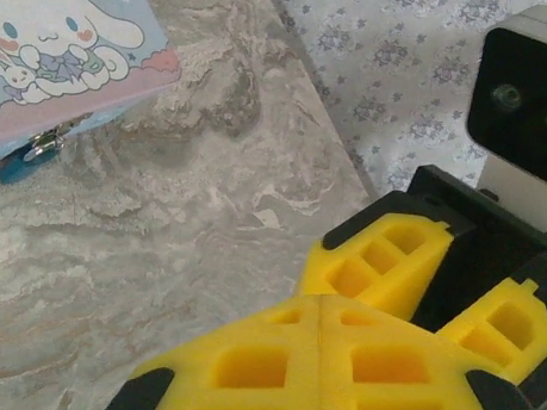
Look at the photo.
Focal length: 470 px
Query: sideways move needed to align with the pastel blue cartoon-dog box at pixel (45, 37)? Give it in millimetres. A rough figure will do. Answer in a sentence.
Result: The left-right offset of the pastel blue cartoon-dog box with respect to the end effector is 134 millimeters to the left.
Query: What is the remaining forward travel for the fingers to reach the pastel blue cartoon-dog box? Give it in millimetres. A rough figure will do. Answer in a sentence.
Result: The axial distance from the jaws to the pastel blue cartoon-dog box is 159 millimeters.
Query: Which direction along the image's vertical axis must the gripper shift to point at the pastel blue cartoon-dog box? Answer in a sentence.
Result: To point right at the pastel blue cartoon-dog box, the image-frame shift for the gripper is up.
